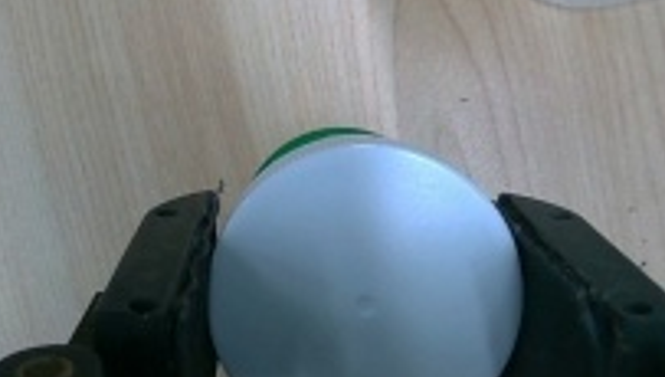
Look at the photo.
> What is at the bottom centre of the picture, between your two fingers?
It is a round object with a smooth, pale grey-blue top, like a lid, and some green showing behind it.
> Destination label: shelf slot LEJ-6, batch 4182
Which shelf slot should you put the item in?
Slot LEJ-6
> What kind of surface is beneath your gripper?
It is a light, wood-look surface, like a tabletop.
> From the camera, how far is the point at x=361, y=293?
8.7 cm
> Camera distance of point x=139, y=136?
17.5 cm
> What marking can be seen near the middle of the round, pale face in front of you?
There is a small round dimple on it.
